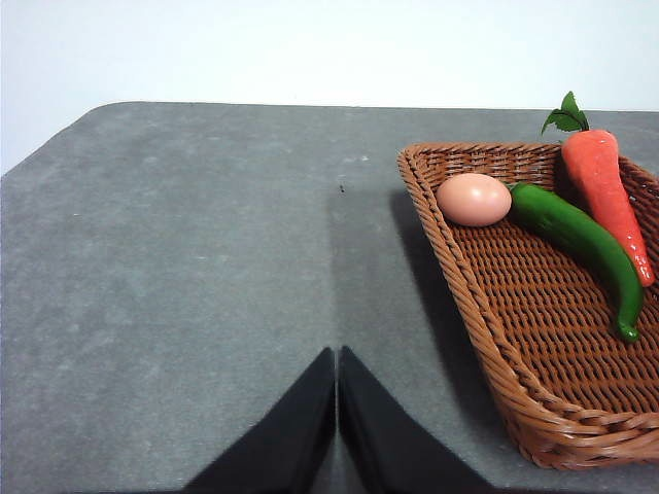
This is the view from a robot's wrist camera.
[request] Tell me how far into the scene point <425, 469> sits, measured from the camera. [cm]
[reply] 7.0 cm
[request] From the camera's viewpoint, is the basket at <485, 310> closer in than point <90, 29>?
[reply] yes
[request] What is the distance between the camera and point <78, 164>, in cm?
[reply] 51.8 cm
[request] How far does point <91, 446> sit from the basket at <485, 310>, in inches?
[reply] 8.1 in
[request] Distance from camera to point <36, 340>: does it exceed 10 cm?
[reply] yes
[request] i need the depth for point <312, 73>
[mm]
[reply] 699 mm
